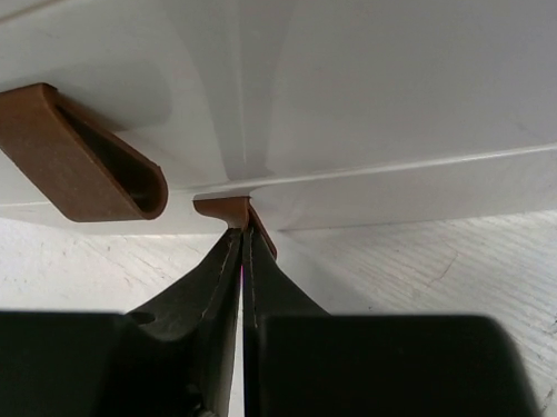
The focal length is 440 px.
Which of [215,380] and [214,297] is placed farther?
[214,297]

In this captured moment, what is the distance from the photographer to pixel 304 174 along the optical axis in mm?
114

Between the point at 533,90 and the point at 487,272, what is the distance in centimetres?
10.1

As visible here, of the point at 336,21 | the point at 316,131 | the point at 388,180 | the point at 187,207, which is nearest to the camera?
the point at 336,21

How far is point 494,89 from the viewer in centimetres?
7.3

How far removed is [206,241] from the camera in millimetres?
205

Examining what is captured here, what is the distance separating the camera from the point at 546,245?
6.09 inches

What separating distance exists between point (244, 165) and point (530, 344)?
0.387 feet

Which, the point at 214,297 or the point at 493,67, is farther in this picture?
the point at 214,297

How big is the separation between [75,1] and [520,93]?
71 mm

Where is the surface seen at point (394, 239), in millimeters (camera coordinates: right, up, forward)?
(45, -12, 174)

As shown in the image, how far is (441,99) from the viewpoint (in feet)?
0.249

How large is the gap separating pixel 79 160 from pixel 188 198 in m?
0.065

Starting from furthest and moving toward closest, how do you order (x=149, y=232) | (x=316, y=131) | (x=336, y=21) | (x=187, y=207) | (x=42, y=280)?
(x=42, y=280)
(x=149, y=232)
(x=187, y=207)
(x=316, y=131)
(x=336, y=21)

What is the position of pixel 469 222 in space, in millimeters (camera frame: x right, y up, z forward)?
(71, -5, 165)

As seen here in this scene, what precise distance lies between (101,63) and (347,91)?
3.9cm

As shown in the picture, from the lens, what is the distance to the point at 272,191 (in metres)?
0.131

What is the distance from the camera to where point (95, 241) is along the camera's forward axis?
9.07 inches

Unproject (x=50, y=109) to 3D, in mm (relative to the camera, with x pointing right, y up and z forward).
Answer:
(-36, 16, 67)

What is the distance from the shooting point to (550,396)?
14.6 centimetres

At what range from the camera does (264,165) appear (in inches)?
4.21

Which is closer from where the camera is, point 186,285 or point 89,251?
point 186,285
